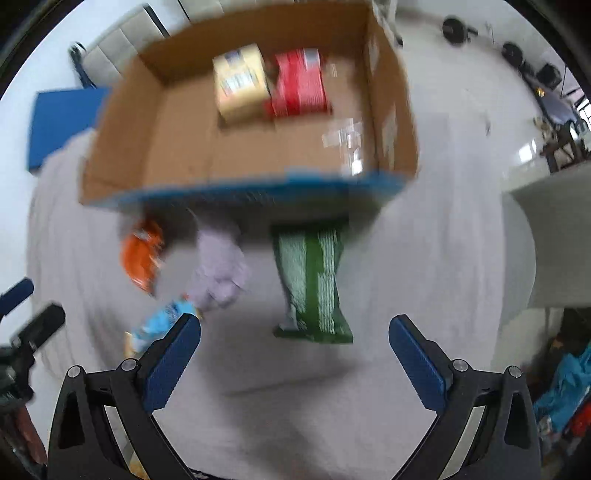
- depth reading for the point at [121, 184]: 0.24 metres.
- Distance (the point at [354, 312], the point at [455, 256]): 0.14 metres.
- the point at [329, 73] to the point at [198, 141] dist: 0.20 metres.
- the point at [354, 312] z-depth: 0.23 metres.
- distance camera to the point at [329, 73]: 0.24 metres.
- depth reading for the point at [455, 256]: 0.22 metres.
